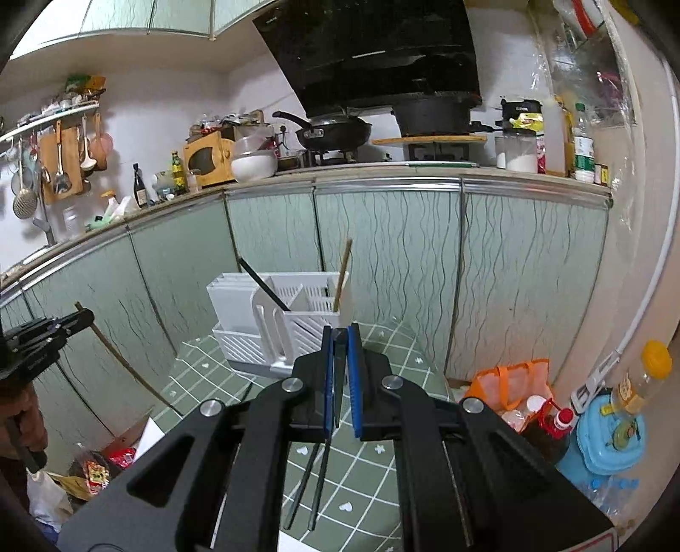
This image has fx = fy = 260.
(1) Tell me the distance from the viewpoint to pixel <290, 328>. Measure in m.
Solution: 0.377
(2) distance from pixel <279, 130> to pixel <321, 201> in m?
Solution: 0.904
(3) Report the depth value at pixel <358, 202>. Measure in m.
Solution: 0.738
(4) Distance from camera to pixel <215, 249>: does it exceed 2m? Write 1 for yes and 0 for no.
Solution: 0
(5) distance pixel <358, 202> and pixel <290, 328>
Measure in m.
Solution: 0.478
